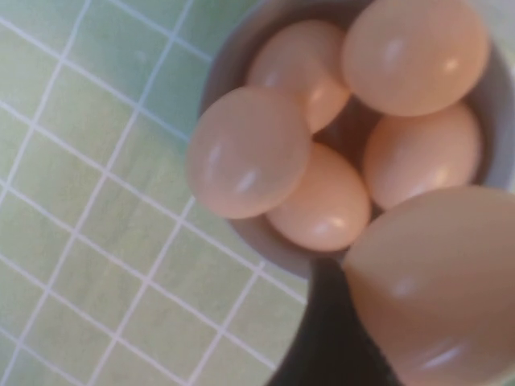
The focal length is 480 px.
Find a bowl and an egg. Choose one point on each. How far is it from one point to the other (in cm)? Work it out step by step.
Bowl: pixel (492, 102), depth ≈ 17.8 cm
Egg: pixel (298, 63), depth ≈ 18.6 cm
Gap in the image plane ≈ 7.2 cm
Depth gap = 18.6 − 17.8 = 0.8 cm
Total distance = √(gap in the image plane² + depth gap²) = √(7.2² + 0.8²) = 7.2 cm
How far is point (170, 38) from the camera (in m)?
0.24
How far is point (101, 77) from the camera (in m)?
0.25
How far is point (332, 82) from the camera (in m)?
0.19
